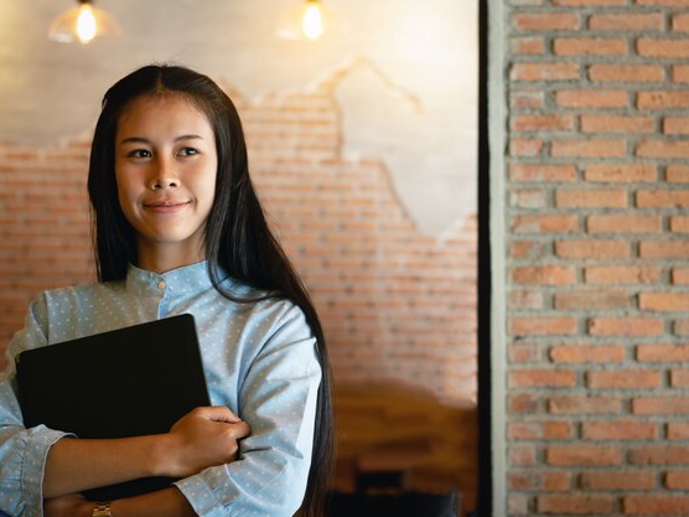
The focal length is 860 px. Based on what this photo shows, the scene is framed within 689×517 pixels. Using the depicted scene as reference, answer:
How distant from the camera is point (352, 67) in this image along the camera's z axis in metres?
3.62

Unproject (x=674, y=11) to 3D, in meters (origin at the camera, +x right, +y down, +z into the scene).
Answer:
(1.10, -0.82, 2.87)

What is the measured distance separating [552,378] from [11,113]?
250 cm

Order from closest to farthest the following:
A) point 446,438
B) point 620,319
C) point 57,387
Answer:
1. point 57,387
2. point 620,319
3. point 446,438

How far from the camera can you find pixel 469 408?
10.8 feet

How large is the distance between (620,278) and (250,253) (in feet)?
5.54

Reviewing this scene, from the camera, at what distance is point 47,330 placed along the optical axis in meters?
1.45

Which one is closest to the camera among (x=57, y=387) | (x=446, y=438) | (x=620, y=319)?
(x=57, y=387)

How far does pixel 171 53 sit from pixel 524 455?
2138 millimetres

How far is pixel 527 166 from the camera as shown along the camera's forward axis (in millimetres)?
2857

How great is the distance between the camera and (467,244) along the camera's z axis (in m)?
3.44

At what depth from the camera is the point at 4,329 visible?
12.1ft

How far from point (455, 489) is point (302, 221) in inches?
49.9

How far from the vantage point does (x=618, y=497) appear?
284 centimetres

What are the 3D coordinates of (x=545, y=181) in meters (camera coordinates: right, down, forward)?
(0.67, -0.26, 2.85)

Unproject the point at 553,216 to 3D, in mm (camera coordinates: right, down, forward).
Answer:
(692, -140, 2846)

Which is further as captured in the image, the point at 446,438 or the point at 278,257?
the point at 446,438

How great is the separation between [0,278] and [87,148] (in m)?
0.68

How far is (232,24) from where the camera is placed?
3.61 meters

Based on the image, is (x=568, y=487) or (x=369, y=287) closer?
(x=568, y=487)

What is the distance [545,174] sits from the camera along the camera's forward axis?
2.85 m

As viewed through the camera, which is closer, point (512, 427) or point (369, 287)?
point (512, 427)

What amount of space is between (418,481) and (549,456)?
2.42 ft
